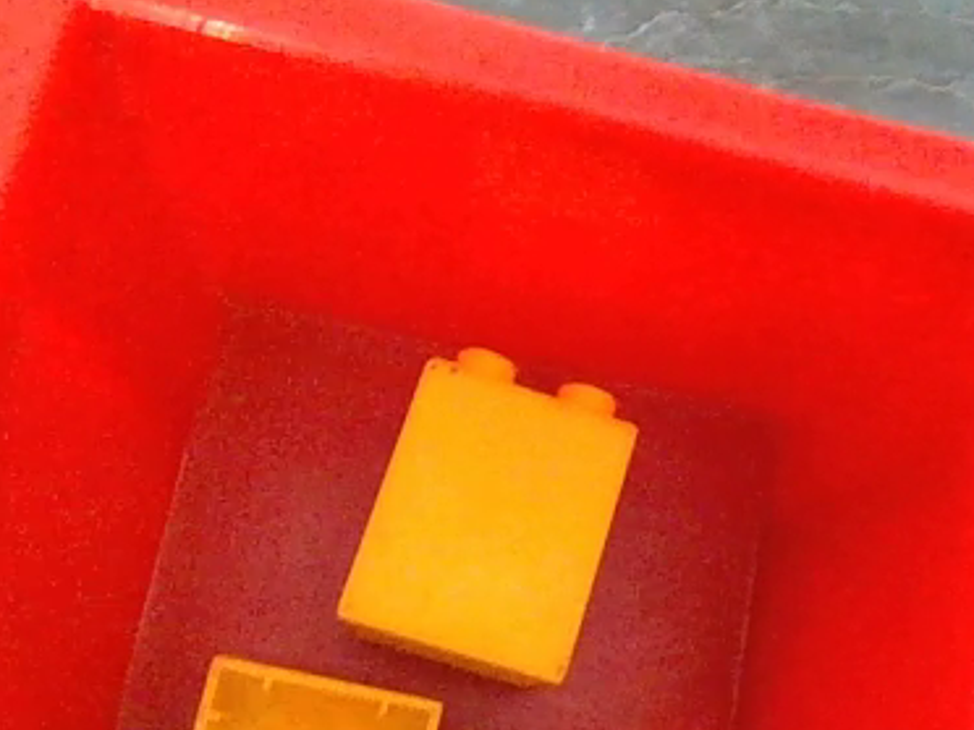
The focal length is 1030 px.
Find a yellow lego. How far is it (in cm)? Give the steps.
Position in the image: (472, 574)
Endpoints: (445, 661), (535, 391)
Size in the image = √((535 − 445)² + (661 − 391)²) = 285 px
Actual size ≈ 4.0 cm
Distance = focal length × actual size ÷ size in the image = 1030 × 4.0 ÷ 285 = 14.5 cm
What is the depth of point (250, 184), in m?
0.126
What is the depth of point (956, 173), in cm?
11.6
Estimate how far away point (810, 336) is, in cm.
14.2
